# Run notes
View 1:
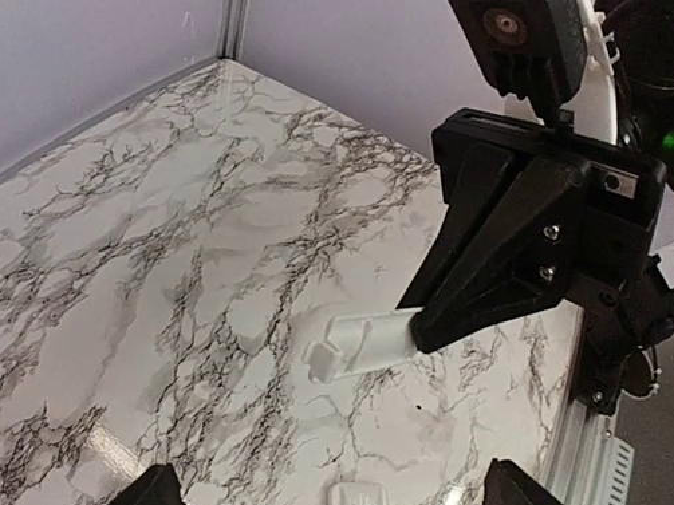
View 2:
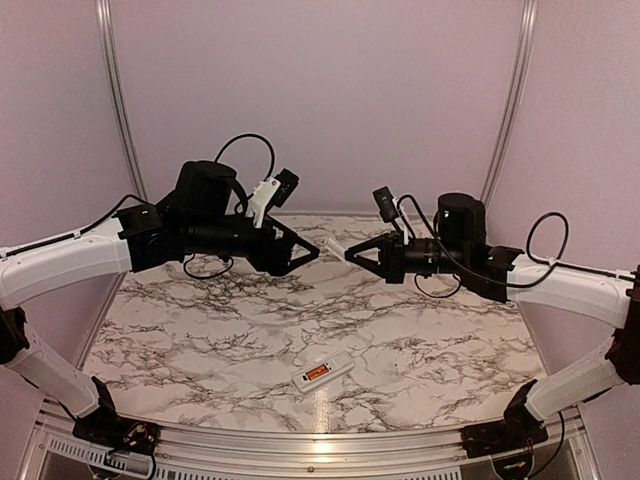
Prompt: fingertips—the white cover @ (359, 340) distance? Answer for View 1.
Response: 1.8 in

